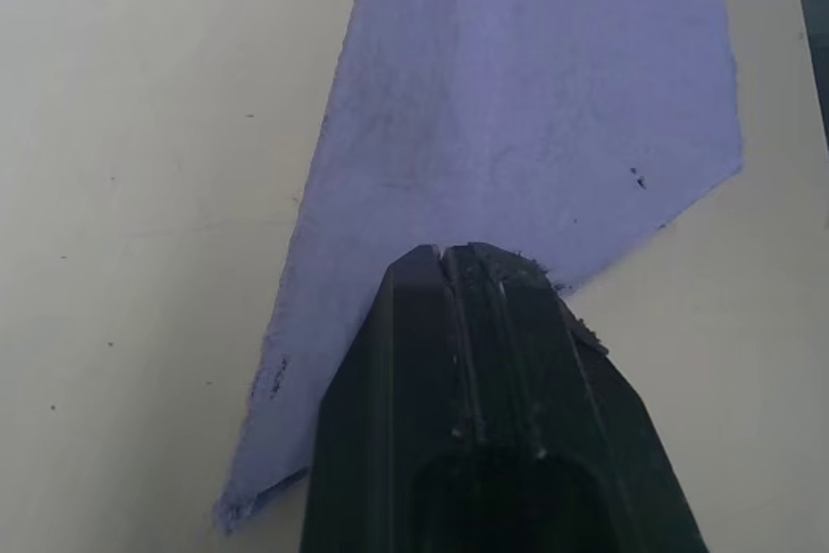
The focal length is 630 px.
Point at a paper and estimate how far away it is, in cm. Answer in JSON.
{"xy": [534, 97], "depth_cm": 11.4}
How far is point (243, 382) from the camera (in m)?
0.092
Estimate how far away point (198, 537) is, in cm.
8.3
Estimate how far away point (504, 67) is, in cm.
11.7
